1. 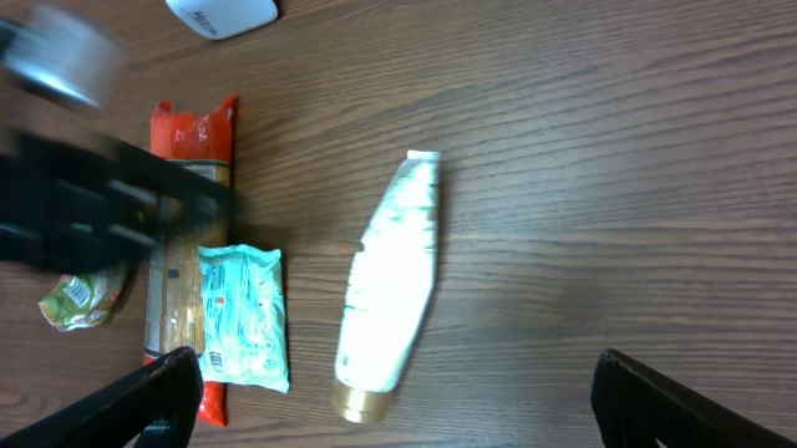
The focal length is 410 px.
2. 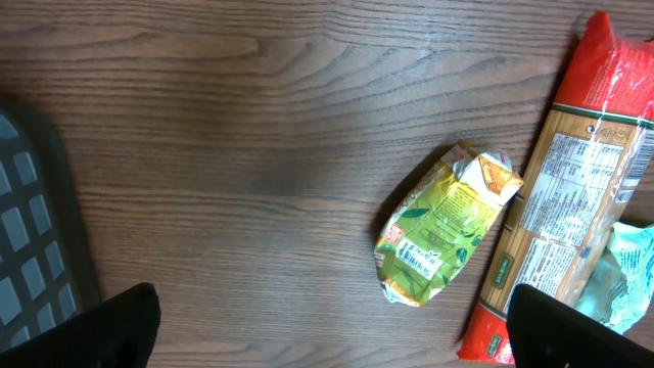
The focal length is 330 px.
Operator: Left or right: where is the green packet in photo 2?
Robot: Right.
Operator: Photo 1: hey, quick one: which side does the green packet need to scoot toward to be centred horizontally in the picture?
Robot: Right.
